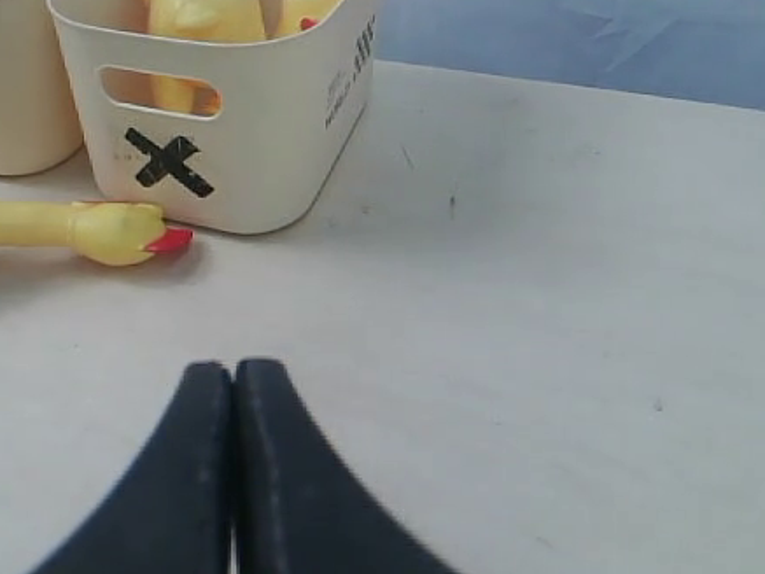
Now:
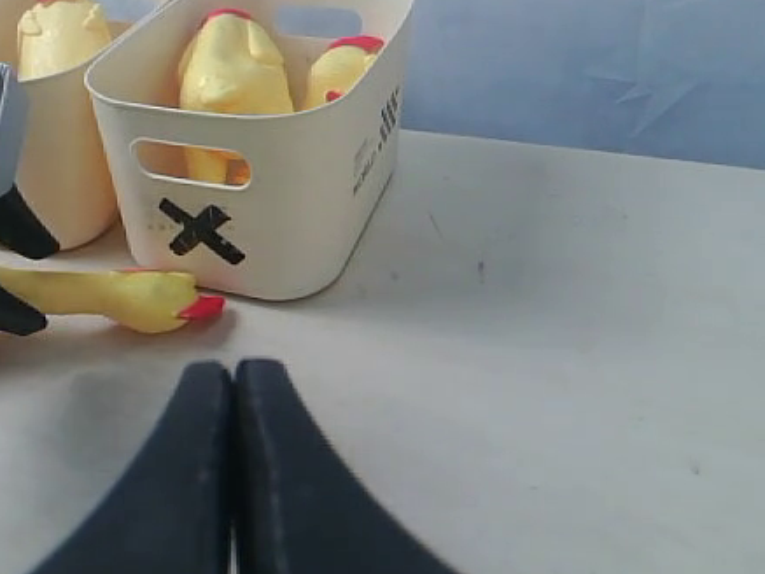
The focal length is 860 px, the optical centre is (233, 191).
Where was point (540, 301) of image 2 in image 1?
[509, 238]
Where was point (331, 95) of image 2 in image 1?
[306, 23]
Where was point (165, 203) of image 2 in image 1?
[131, 133]
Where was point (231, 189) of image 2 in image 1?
[200, 120]
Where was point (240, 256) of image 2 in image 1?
[209, 189]
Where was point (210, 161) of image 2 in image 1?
[179, 90]
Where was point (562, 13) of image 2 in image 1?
out of view
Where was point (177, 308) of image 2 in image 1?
[144, 242]
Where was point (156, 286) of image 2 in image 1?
[123, 218]
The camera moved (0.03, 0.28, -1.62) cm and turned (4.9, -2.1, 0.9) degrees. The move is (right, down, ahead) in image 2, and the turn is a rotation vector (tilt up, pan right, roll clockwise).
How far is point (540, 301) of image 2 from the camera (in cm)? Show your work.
Match in image 1: (509, 238)
Lens distortion: small
With the camera's turn undone = (509, 238) rotated by (-4.9, 2.1, -0.9) degrees = (548, 309)
Parallax in x = 548 - 540 = 8 px, too small to triangulate
Depth: about 54.9 cm
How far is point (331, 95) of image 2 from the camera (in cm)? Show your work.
Match in image 1: (306, 23)
Lens distortion: small
With the camera's turn undone = (306, 23) rotated by (-4.9, 2.1, -0.9) degrees = (335, 96)
Parallax in x = 335 - 331 = 4 px, too small to triangulate
Depth: about 65.0 cm
